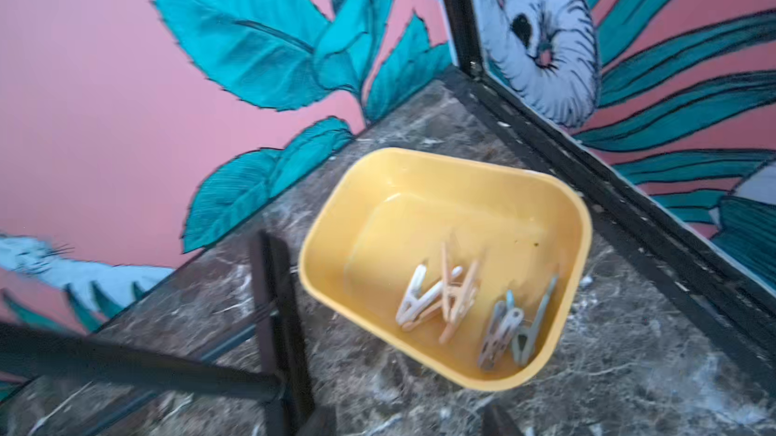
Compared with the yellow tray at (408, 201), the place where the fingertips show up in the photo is lower.
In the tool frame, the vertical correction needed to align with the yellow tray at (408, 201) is 4.1 cm down.
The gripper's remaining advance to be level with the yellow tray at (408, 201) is 28.5 cm.
